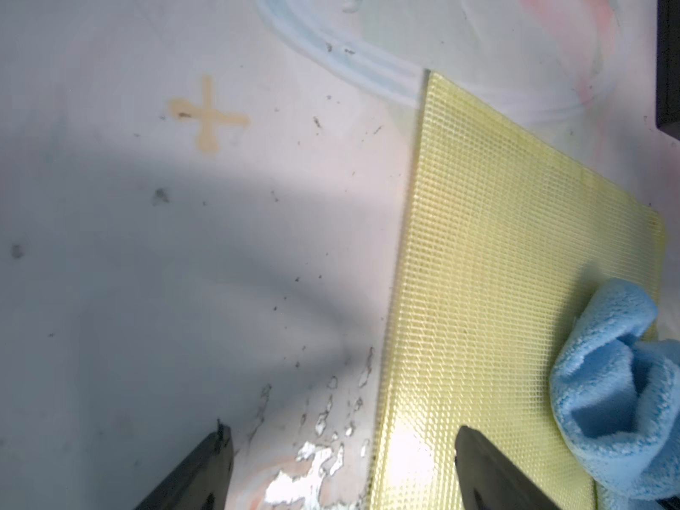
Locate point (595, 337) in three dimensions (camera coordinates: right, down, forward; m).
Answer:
(0.149, 0.045, 0.162)

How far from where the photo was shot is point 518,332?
6.22 inches

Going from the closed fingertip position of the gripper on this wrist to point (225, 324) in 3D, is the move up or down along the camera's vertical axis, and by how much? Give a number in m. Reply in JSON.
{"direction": "up", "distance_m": 0.034}

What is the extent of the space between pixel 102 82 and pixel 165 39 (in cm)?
2.3

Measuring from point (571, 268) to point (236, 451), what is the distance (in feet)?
0.693

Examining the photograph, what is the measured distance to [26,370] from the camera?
0.077 m

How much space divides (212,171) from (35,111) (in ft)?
0.148

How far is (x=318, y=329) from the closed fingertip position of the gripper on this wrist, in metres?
0.036

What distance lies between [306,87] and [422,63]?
0.203 ft

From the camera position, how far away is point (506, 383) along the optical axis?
6.01 inches

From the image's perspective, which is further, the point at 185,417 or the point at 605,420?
the point at 605,420

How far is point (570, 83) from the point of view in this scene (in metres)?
0.190

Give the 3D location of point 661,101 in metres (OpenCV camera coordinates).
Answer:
(0.264, -0.117, 0.240)

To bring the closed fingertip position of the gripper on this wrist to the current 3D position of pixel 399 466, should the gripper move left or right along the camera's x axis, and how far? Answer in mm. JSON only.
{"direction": "right", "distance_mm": 26}

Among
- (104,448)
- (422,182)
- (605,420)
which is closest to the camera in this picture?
(104,448)

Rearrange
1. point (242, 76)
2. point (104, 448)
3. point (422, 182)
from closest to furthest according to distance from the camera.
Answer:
point (104, 448) < point (242, 76) < point (422, 182)

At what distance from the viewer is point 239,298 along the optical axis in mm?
100

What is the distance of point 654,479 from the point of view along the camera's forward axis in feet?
0.501

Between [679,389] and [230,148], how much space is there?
0.257 meters

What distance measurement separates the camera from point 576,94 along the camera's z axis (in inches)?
7.58

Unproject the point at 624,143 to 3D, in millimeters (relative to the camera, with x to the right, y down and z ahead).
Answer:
(213, -77, 217)

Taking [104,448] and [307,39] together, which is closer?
[104,448]

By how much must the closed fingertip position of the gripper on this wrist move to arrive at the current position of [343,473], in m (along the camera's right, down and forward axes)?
(0.000, 0.028, 0.020)

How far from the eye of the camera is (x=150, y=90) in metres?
0.094

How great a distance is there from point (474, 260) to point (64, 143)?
0.163 meters

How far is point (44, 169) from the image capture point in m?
0.082
